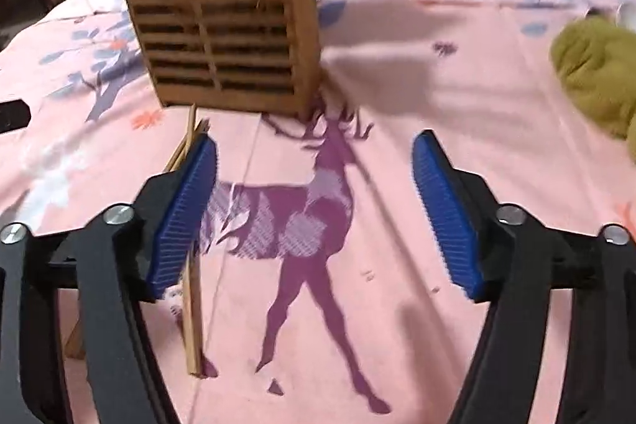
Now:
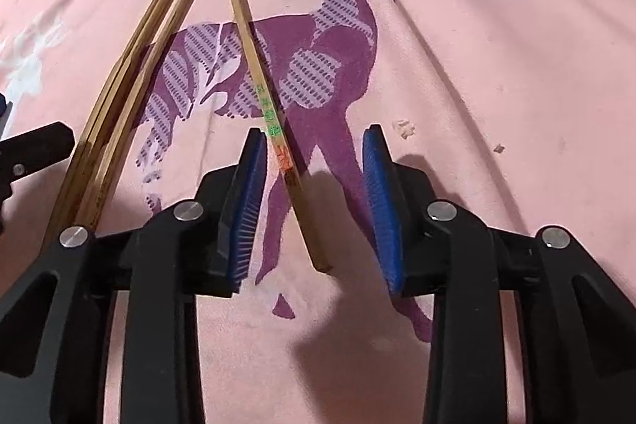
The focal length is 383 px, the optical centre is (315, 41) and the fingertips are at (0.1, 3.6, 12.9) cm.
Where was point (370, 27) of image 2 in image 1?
[349, 200]
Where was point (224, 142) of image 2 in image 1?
[234, 275]
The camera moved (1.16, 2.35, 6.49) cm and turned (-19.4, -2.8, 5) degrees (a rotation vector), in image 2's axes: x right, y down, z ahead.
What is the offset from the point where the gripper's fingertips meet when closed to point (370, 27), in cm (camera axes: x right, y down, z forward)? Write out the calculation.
Match in image 1: (349, 200)
Lens distortion: too large to triangulate
Depth ≈ 17.6 cm
Right of the camera = (x − centre x) × depth / focal length = (370 − 315) × 17.6 / 383 = 2.5 cm
Down from the camera = (y − centre y) × depth / focal length = (27 − 41) × 17.6 / 383 = -0.6 cm
Offset = (right, down, depth) − fingertips = (2.5, -0.6, 17.6) − (0.1, 3.6, 12.9) = (2.4, -4.2, 4.7) cm
Between the fingers? no
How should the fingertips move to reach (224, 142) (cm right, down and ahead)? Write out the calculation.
Match in image 1: (234, 275)
Lens distortion: too large to triangulate
Depth ≈ 15.4 cm
Right of the camera ≈ -3.8 cm
Down from the camera ≈ 4.2 cm
Offset = (right, down, depth) − fingertips = (-3.8, 4.2, 15.4) − (0.1, 3.6, 12.9) = (-3.9, 0.6, 2.5) cm
Between the fingers? no
